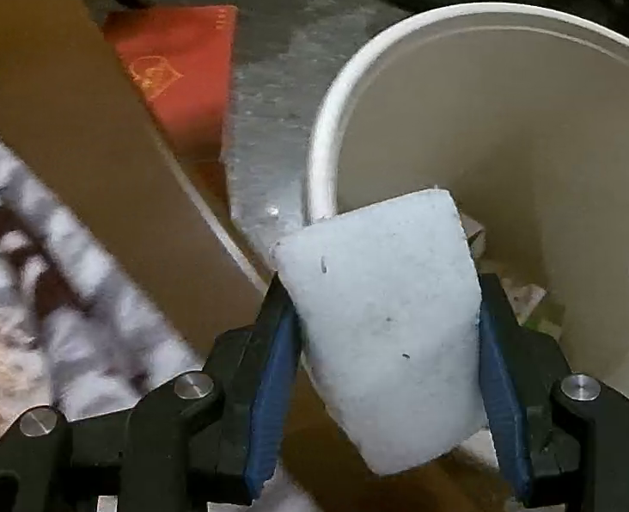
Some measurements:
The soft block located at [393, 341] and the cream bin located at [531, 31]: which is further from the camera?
The farther one is the cream bin.

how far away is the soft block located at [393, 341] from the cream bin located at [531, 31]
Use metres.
About 0.249m, straight-line.

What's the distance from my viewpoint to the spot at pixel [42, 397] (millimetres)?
I'd say 143mm.

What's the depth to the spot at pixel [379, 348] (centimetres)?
That's 10.7cm.

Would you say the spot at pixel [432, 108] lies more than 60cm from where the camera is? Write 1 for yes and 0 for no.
0

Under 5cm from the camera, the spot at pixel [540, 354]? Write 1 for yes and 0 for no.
0

